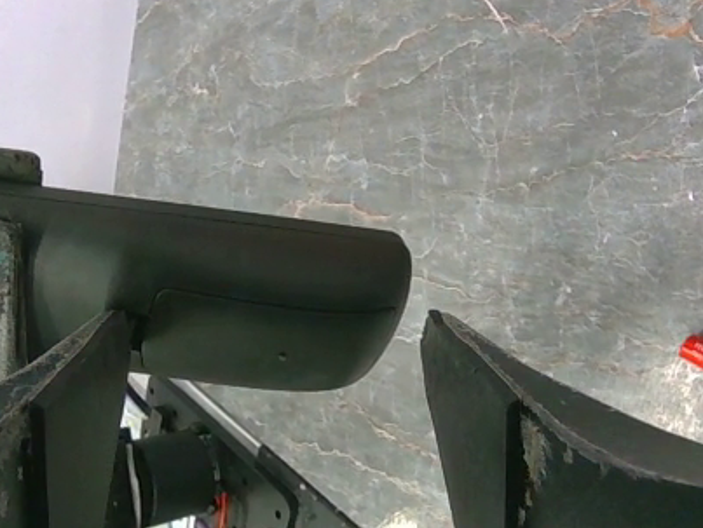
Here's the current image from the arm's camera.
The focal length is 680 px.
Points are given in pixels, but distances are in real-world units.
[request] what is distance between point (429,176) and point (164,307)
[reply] 0.246 metres.
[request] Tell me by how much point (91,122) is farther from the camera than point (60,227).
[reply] 0.534 metres.
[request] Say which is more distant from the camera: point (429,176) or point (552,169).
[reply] Point (429,176).
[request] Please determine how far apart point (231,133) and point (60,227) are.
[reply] 0.377 metres.
